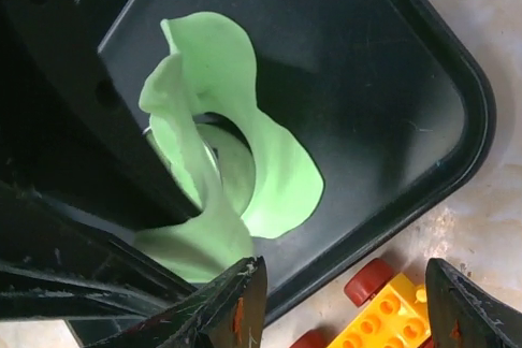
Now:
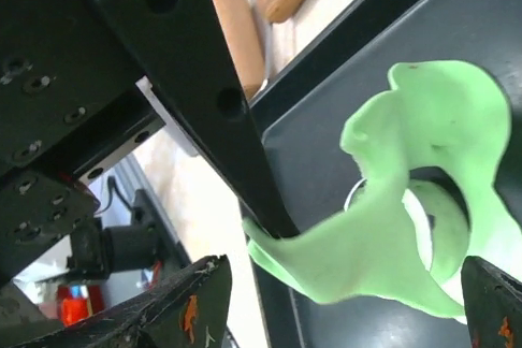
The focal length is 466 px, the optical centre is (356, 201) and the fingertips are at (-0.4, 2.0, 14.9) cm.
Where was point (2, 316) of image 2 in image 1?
out of view
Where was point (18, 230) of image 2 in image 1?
out of view
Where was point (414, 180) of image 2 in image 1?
[196, 125]
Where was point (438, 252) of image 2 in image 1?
[229, 175]
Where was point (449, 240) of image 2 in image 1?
[235, 162]
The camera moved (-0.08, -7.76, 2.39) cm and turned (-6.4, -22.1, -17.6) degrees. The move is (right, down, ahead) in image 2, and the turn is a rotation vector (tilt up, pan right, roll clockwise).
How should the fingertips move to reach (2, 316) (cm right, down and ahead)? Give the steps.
In image 1: out of view, so can't triangulate
Depth by eye ~ 13.0 cm
Right of the camera = (x - centre x) * depth / focal length = (2 - 356) * 13.0 / 466 = -9.9 cm
Down from the camera = (y - centre y) * depth / focal length = (316 - 201) * 13.0 / 466 = 3.2 cm
From the fingertips = (right, down, depth) - fingertips = (-9.9, 3.2, 13.0) - (-0.4, 2.0, 14.9) = (-9.5, 1.2, -1.9) cm
If I closed now, would that point be between the fingertips? no
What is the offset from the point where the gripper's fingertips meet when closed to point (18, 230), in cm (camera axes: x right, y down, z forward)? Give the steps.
In image 1: out of view, so can't triangulate
Depth by eye ~ 13.9 cm
Right of the camera = (x - centre x) * depth / focal length = (18 - 356) * 13.9 / 466 = -10.1 cm
Down from the camera = (y - centre y) * depth / focal length = (230 - 201) * 13.9 / 466 = 0.9 cm
From the fingertips = (right, down, depth) - fingertips = (-10.1, 0.9, 13.9) - (-0.4, 2.0, 14.9) = (-9.7, -1.1, -1.0) cm
If I closed now, would that point be between the fingertips? no
